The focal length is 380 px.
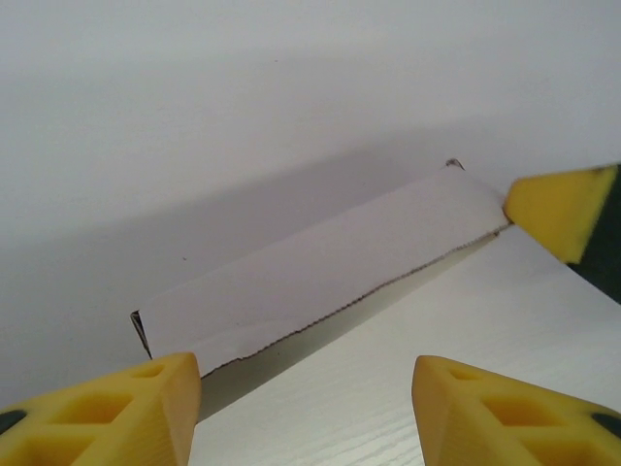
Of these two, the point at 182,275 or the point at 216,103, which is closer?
the point at 182,275

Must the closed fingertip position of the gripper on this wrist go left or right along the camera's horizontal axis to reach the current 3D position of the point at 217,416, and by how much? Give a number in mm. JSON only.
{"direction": "left", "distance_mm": 50}

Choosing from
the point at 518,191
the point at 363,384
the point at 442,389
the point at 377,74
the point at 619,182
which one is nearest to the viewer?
the point at 442,389

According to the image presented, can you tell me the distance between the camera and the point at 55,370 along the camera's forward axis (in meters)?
0.188

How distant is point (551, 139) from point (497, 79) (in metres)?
0.072

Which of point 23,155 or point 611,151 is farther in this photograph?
point 611,151

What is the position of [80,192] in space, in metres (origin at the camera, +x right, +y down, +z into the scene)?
(-0.128, -0.023, 0.213)

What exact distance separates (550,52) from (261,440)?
42.2cm

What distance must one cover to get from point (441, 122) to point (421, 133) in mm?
23

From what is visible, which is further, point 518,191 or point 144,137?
point 144,137

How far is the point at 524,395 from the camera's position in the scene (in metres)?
0.071

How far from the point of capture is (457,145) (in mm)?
302

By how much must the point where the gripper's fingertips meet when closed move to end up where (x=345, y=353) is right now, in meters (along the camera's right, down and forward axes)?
(0.022, 0.039, 0.140)

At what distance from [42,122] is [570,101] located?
43.0 centimetres

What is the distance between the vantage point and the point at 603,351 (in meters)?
0.288

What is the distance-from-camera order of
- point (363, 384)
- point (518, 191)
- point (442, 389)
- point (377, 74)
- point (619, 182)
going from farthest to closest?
point (377, 74), point (363, 384), point (518, 191), point (619, 182), point (442, 389)

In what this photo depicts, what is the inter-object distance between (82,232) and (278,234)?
110mm

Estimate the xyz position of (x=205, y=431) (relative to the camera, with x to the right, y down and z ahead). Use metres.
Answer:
(-0.054, 0.105, 0.200)

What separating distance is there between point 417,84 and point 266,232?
180 mm

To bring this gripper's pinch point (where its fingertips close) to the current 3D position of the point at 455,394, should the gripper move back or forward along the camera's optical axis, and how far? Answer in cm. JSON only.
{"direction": "back", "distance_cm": 2.2}

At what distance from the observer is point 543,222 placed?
12.8cm

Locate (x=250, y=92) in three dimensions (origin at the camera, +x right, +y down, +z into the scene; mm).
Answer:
(-39, -97, 262)

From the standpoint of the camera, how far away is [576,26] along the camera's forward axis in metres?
0.391

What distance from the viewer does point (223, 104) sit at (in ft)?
0.832

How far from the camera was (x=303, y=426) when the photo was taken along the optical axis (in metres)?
0.215

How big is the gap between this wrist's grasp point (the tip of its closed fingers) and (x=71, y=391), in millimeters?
52

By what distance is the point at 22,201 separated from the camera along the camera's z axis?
8.04 inches
